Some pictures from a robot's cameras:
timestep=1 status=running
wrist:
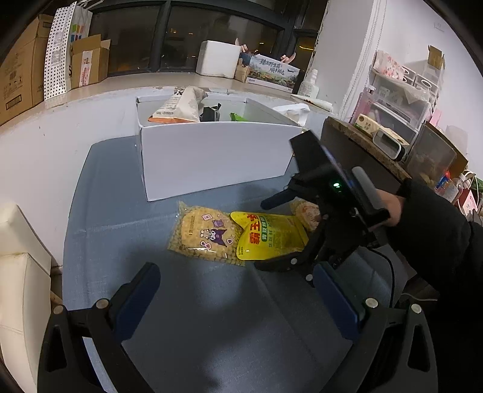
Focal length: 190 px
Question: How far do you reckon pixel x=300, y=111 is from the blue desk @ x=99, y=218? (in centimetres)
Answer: 49.8

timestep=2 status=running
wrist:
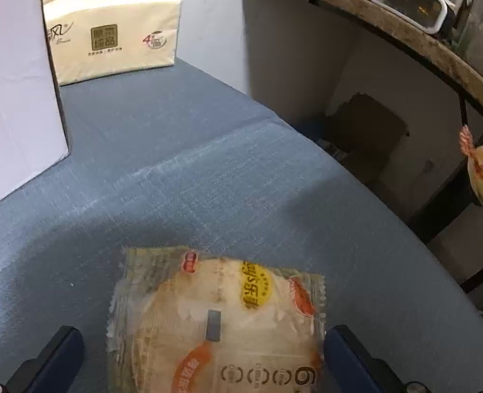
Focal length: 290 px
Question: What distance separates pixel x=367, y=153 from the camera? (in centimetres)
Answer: 112.3

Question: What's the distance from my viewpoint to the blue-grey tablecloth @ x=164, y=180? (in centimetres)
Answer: 16.7

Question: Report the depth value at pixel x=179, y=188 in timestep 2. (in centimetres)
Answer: 16.5

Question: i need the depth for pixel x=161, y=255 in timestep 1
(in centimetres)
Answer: 20.7

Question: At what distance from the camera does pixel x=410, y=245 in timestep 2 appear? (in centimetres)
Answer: 18.2

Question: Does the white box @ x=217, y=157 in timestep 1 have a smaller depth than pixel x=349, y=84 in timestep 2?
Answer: Yes.

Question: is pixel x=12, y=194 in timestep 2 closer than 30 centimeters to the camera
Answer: Yes.

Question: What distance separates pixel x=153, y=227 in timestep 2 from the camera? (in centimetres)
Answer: 14.4

